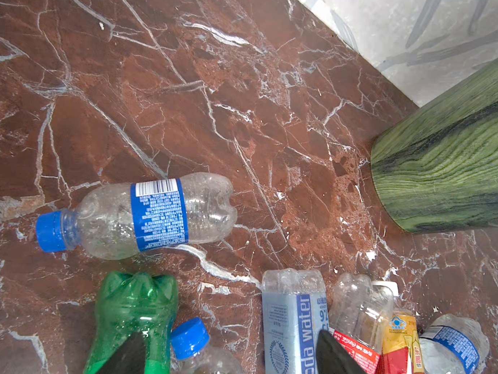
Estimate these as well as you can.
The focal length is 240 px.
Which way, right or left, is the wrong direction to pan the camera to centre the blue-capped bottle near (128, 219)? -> Right
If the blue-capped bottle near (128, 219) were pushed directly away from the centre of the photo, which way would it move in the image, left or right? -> Left
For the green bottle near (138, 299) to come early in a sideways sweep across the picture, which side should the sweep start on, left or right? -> Left
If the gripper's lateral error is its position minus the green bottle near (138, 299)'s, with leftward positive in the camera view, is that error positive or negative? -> Negative
